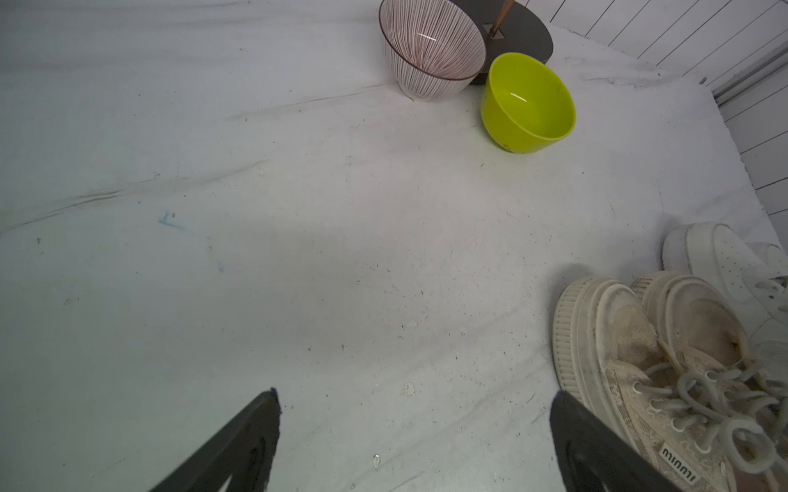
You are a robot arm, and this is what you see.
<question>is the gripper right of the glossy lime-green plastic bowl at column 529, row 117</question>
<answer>no</answer>
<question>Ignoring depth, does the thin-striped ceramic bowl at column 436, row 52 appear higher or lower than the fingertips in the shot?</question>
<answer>higher</answer>
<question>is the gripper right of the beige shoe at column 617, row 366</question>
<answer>no</answer>
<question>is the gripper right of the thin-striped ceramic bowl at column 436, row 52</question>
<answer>no</answer>
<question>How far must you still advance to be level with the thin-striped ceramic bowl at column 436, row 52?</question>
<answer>12.4 inches</answer>
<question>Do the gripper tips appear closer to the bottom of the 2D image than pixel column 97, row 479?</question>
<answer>no</answer>
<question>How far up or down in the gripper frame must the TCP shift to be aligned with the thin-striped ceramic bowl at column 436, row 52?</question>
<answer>5.2 inches up</answer>
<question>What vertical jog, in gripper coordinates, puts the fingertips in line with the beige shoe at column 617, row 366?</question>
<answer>3.8 inches down</answer>
